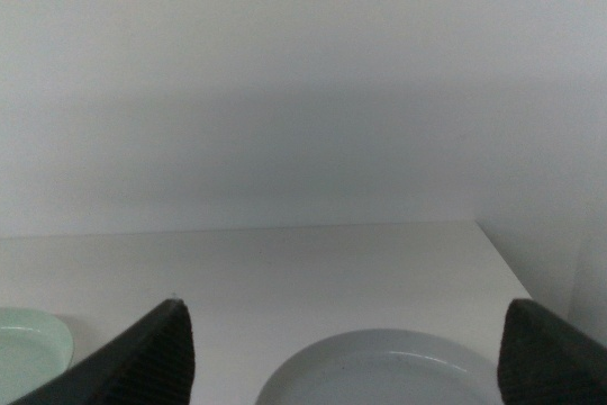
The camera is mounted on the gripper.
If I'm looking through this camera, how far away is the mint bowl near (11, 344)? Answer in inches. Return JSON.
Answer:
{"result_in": 17.2}
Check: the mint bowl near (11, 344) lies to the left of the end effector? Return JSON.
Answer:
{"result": true}
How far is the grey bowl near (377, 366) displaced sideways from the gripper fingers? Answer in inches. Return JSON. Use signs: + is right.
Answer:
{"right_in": 1.5}
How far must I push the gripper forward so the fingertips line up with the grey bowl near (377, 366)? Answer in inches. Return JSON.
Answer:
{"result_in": 9.0}
